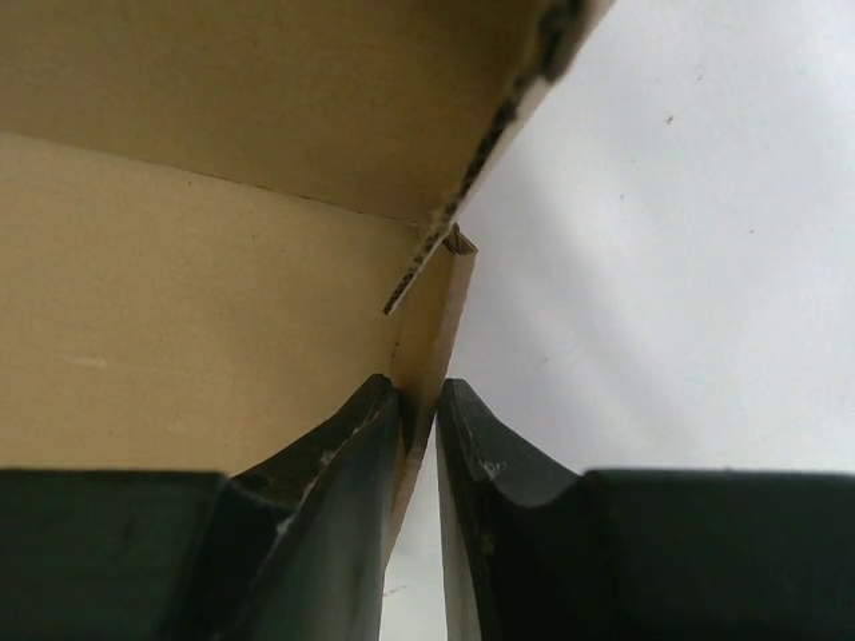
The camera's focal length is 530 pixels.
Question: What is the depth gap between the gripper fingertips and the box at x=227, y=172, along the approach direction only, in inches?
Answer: 1.3

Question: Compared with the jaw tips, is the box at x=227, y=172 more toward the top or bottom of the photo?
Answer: Top.

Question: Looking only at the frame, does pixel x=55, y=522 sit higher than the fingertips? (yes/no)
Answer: No.

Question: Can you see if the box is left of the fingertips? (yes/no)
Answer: Yes.

